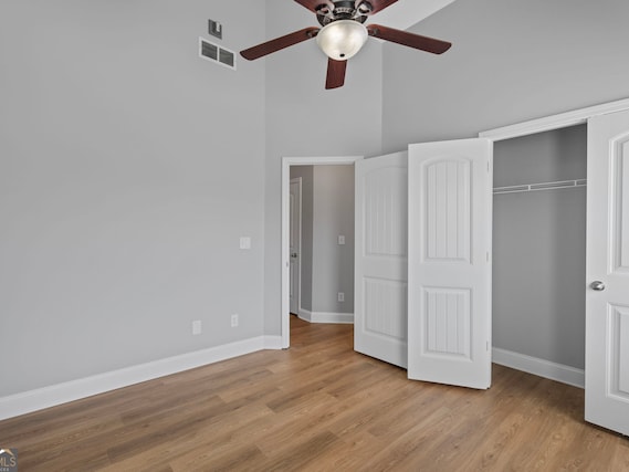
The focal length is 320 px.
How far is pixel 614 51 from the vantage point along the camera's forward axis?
2.32 metres

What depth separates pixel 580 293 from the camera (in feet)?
8.96

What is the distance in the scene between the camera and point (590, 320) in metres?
2.24

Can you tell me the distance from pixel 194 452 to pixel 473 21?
408 centimetres

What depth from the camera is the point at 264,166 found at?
3596 mm

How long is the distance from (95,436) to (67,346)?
75cm

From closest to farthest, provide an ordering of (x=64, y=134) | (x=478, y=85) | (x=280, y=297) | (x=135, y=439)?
(x=135, y=439) < (x=64, y=134) < (x=478, y=85) < (x=280, y=297)

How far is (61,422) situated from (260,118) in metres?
3.15

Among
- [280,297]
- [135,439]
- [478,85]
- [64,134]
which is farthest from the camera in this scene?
[280,297]

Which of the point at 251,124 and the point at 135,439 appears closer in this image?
the point at 135,439

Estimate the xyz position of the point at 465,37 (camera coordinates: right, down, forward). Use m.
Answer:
(1.41, -1.86, 3.08)

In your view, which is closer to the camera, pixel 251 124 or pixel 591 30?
pixel 591 30

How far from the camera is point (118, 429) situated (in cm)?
206

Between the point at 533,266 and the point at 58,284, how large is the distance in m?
3.95

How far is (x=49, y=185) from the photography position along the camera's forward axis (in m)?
2.28

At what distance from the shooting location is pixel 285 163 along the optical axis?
3577 millimetres

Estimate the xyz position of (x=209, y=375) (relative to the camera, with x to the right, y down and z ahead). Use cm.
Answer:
(-97, 127, 290)

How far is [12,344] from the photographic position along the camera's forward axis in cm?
215

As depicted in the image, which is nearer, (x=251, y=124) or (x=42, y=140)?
(x=42, y=140)

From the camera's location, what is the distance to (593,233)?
223 cm

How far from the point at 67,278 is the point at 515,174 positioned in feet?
12.8

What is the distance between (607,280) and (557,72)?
161 centimetres

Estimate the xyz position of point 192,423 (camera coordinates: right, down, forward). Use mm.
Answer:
(-826, 1272, 2143)
